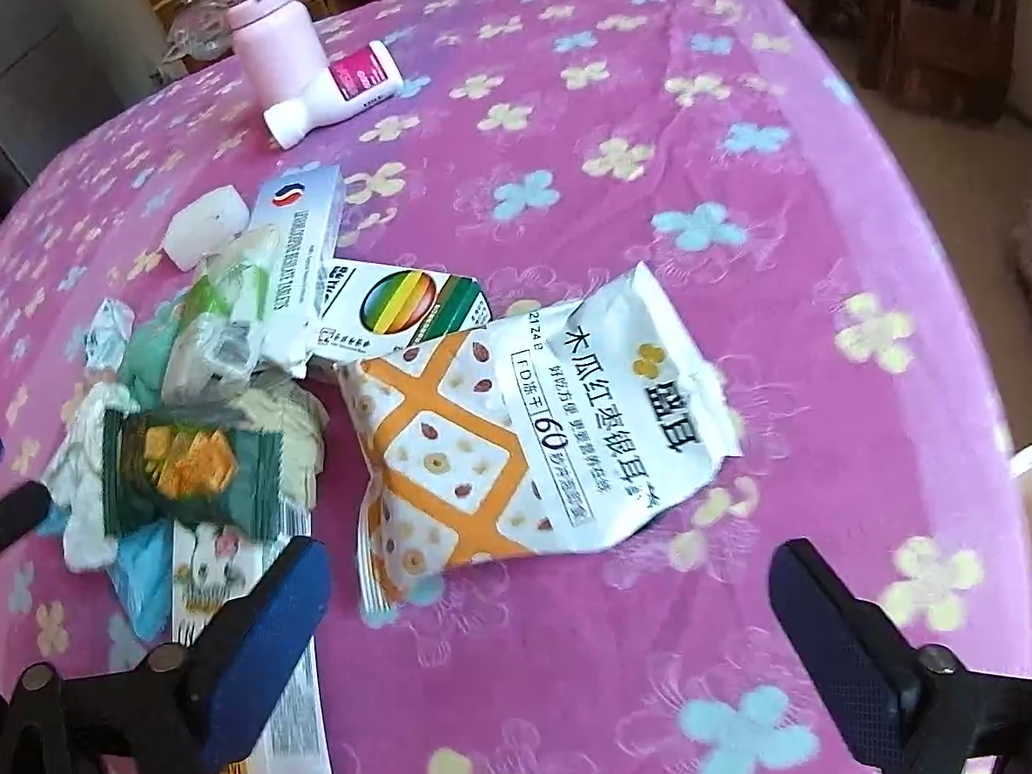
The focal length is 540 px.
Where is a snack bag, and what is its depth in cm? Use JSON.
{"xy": [551, 429], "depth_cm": 17.6}
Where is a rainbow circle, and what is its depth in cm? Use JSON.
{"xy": [396, 304], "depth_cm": 20.9}
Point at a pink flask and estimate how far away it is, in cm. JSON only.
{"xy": [275, 40], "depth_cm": 31.6}
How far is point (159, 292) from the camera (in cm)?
30.8
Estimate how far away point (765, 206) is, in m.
0.242
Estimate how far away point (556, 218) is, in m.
0.260
